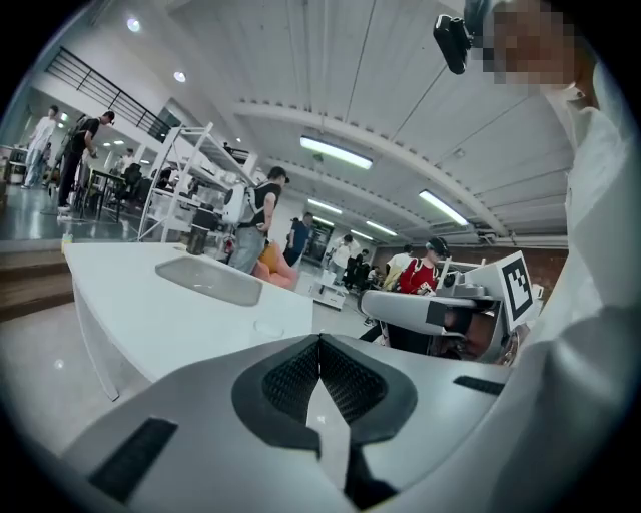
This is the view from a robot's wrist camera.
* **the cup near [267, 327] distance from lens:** 37.3 centimeters.
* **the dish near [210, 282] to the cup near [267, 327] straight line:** 27.1 centimeters.
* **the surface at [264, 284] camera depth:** 67.1 centimeters.
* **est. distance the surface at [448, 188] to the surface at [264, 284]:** 294.9 centimeters.
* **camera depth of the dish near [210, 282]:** 45.4 centimeters.
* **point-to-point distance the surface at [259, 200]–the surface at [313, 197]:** 361.2 centimeters.
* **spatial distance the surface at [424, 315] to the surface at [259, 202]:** 160.9 centimeters.
